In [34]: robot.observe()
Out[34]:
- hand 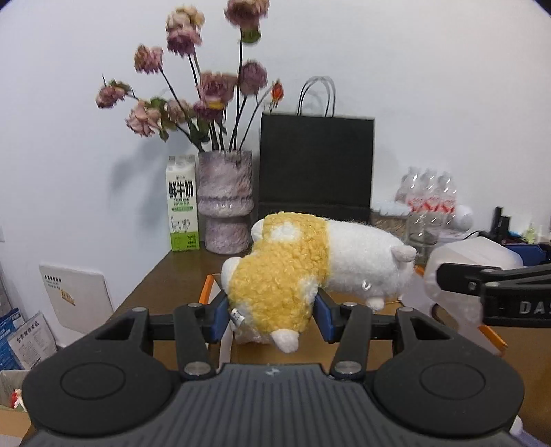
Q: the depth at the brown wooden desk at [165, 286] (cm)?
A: It's roughly 45.7 cm from the lens.
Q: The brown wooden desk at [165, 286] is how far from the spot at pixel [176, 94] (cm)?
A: About 50.2 cm, straight-line.
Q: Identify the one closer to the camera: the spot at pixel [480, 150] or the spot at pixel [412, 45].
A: Looks like the spot at pixel [412, 45].
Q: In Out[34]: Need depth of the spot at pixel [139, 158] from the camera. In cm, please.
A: About 65.8 cm from the camera.
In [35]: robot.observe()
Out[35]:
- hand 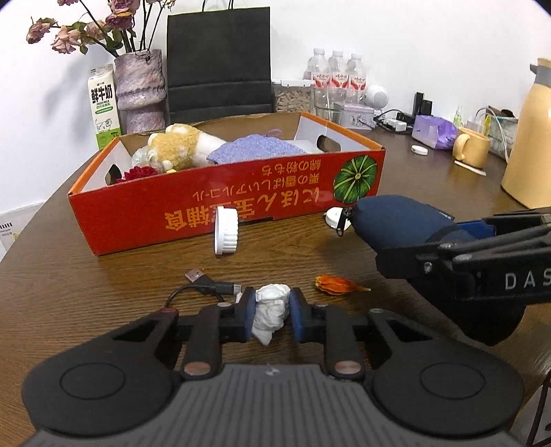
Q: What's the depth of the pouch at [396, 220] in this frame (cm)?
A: I'd estimate 15.3 cm.
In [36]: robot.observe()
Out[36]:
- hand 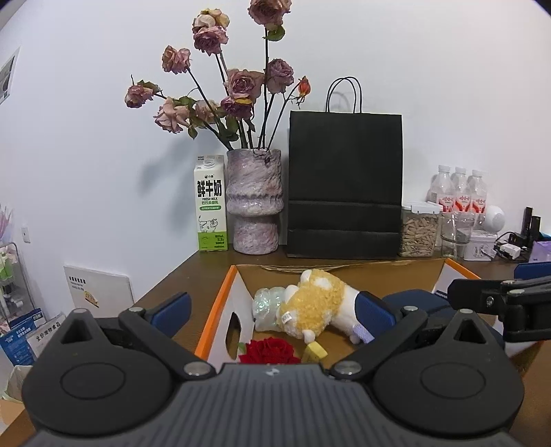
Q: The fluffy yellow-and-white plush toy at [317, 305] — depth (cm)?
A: That's 25.3 cm.
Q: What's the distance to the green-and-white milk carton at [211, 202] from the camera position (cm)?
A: It's roughly 60.3 cm from the lens.
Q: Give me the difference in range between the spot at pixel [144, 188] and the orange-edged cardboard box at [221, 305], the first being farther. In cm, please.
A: 48.6 cm, approximately.
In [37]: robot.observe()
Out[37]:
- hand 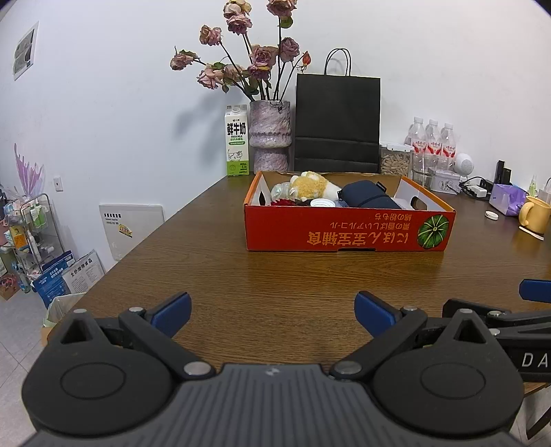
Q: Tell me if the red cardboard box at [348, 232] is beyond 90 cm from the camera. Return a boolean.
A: False
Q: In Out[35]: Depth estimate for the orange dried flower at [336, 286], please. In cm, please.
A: Somewhere near 18.5 cm.
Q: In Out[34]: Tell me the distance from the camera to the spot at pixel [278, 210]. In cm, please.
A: Looks like 57.8 cm.
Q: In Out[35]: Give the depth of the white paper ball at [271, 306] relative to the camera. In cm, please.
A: 14.5 cm or so.
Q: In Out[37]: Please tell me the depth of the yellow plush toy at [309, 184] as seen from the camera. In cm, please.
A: It's 46.5 cm away.
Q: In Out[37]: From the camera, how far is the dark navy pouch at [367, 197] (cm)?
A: It's 40.3 cm away.
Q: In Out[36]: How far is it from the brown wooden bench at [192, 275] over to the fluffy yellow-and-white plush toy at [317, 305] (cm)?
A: Best guess: 31.2 cm.
